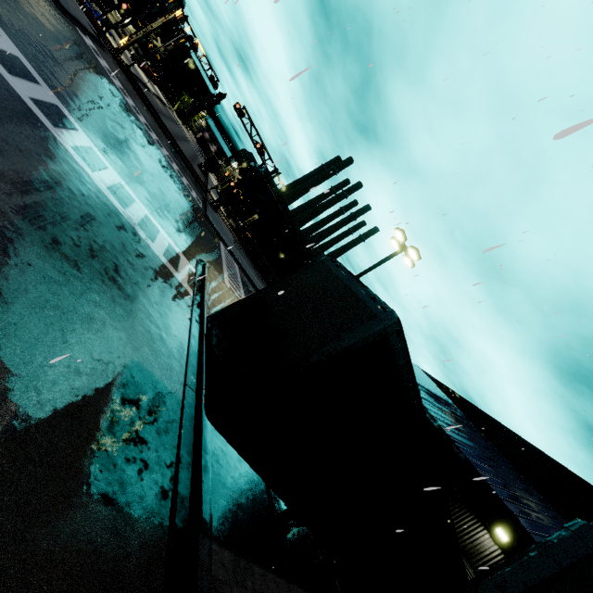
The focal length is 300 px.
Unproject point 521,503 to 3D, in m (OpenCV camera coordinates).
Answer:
(7.88, 7.26, 10.40)

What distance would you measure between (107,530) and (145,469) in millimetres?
1107

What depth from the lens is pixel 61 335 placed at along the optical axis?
4828mm

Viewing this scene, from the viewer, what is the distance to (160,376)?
6734 mm

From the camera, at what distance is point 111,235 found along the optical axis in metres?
8.34

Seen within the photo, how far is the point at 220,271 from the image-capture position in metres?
19.5

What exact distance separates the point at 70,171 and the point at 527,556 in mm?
11294

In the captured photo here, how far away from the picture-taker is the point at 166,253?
11.7 meters

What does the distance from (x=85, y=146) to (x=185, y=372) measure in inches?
343

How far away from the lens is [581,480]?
13172 millimetres

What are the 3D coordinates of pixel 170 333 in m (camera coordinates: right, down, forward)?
(-3.54, 1.03, 8.36)

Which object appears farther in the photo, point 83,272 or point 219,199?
point 219,199

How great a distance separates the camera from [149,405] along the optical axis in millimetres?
5848

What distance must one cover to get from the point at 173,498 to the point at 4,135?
322 inches

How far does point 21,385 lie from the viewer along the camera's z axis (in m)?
3.81

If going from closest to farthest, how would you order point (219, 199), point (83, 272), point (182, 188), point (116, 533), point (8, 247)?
point (116, 533) < point (8, 247) < point (83, 272) < point (182, 188) < point (219, 199)

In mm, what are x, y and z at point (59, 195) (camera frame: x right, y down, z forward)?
(-5639, -2395, 7062)

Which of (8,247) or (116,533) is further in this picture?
(8,247)

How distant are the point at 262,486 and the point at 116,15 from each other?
7299 cm

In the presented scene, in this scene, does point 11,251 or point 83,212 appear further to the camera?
point 83,212

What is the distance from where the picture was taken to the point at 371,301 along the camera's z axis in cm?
438

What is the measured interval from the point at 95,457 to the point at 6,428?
121 cm

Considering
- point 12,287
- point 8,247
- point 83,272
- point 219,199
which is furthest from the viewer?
point 219,199
